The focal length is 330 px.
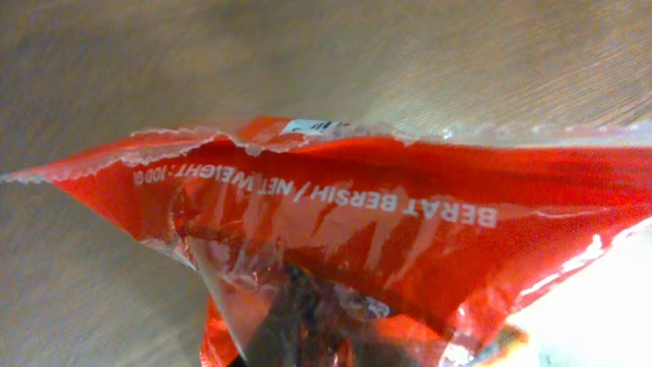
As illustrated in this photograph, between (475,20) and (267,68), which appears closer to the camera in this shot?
(267,68)

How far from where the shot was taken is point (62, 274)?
0.129m

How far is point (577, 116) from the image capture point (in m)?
0.241

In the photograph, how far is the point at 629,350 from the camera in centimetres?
29.9

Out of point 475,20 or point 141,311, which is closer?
point 141,311

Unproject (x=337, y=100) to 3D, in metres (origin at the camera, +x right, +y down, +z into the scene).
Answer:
(0.005, -0.042, 0.167)

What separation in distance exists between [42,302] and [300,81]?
14.0 cm

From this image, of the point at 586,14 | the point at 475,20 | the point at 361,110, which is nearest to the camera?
the point at 361,110

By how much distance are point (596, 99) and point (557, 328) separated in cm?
17.9

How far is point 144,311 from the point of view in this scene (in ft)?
0.463

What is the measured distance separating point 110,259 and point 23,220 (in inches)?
1.27

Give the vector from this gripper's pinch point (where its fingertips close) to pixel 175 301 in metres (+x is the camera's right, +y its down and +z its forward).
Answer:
(-0.066, 0.018, 0.051)

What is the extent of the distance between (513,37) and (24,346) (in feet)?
0.967

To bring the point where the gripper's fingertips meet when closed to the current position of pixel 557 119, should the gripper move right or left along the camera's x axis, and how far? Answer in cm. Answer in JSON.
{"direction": "right", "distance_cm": 16.5}

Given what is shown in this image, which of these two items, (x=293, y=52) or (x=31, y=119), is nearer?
(x=31, y=119)

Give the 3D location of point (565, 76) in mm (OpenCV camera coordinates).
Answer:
(169, -76, 232)

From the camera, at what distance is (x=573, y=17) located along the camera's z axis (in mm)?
229

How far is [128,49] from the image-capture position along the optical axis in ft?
0.428

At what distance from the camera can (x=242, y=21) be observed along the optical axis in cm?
14.6

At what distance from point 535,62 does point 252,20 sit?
0.615ft

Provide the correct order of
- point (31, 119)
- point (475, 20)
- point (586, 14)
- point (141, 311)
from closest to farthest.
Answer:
point (31, 119)
point (141, 311)
point (475, 20)
point (586, 14)

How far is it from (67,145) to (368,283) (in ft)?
0.408

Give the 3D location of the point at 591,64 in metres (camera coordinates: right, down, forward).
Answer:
(0.195, -0.088, 0.242)

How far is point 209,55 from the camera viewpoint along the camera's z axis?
14.2 centimetres

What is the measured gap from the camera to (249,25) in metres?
0.147

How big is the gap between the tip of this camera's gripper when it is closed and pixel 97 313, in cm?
10.3

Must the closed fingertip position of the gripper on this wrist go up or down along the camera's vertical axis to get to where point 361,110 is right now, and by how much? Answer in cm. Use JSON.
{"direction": "up", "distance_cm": 7.2}
